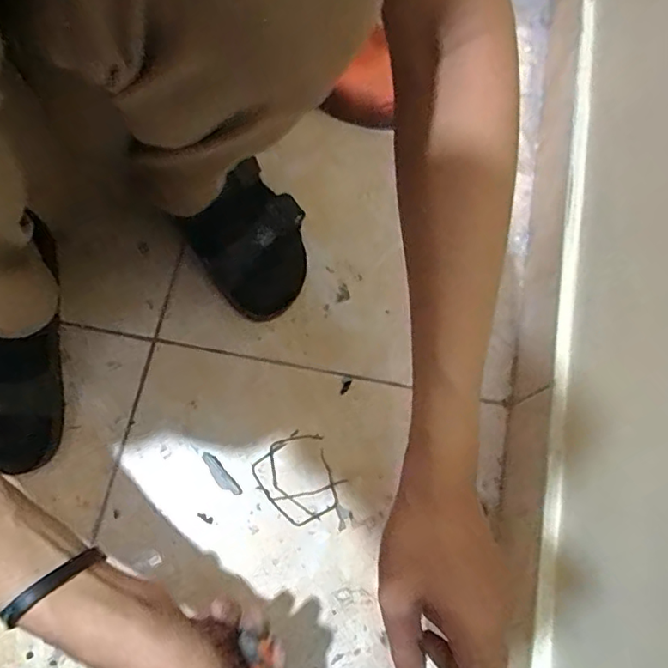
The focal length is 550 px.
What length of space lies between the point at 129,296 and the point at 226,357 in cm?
12.6

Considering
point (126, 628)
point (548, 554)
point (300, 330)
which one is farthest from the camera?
point (300, 330)

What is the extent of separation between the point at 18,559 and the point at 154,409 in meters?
0.248

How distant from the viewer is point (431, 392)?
1.047 feet

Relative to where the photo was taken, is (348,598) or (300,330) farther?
(300,330)

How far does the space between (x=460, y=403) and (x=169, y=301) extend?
374mm

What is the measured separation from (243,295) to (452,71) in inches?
13.23

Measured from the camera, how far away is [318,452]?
0.536 m

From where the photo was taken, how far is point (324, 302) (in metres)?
0.590

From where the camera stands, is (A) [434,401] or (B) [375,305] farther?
(B) [375,305]

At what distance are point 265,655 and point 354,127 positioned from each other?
0.549 m

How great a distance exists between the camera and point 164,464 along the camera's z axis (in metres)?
0.531

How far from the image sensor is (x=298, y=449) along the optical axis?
21.13 inches

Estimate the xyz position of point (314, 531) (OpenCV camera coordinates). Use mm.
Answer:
(-18, 185, 513)

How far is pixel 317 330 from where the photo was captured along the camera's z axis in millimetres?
581

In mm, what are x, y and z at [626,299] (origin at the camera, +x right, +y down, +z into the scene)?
(208, -25, 390)

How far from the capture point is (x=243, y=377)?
56.0 centimetres

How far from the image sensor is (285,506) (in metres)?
0.518

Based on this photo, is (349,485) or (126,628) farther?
(349,485)

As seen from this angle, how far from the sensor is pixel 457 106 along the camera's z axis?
283mm

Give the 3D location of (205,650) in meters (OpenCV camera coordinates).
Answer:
(-0.074, 0.183, 0.317)

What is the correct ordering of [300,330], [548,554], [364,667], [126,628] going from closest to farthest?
[126,628], [548,554], [364,667], [300,330]

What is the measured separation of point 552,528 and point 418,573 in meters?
0.154
